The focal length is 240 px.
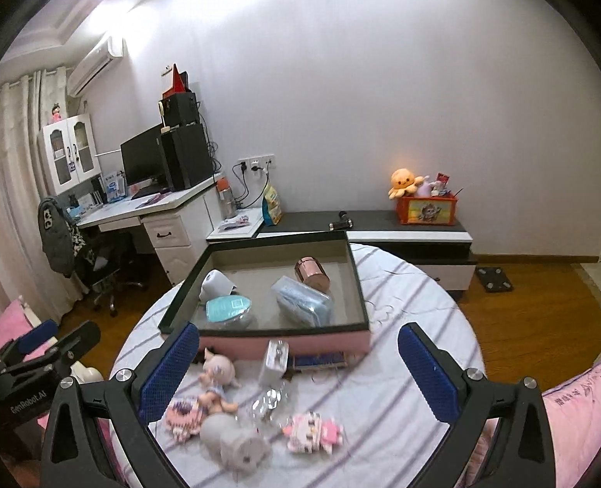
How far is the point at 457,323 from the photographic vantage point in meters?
0.275

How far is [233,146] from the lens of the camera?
140.5cm

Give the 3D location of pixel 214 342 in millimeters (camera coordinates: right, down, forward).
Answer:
(-109, 123, 270)

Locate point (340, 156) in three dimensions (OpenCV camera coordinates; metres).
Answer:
(0.233, -0.515, 1.323)

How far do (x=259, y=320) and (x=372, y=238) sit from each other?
35.41 inches

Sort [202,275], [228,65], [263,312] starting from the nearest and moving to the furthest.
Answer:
1. [263,312]
2. [202,275]
3. [228,65]

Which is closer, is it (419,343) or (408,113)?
(419,343)

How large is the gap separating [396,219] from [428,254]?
28.0 centimetres

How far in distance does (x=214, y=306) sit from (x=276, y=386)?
14.7cm

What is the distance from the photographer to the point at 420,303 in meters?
0.326

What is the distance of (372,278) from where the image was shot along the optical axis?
394 millimetres

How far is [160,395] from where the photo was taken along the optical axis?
6.1 cm

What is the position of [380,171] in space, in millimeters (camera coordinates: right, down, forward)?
(475, -435, 1313)

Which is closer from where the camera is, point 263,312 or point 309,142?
point 263,312

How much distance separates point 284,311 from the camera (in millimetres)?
325

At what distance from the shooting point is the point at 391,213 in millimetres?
1351

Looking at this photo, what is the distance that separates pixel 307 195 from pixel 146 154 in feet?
3.866

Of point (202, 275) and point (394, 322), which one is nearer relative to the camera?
point (394, 322)

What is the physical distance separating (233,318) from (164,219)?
40.99 inches

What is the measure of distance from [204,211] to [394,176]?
3.567 ft

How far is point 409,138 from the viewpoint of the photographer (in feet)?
3.865

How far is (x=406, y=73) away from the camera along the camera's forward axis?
3.236ft

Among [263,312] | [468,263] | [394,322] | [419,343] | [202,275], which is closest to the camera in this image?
[419,343]
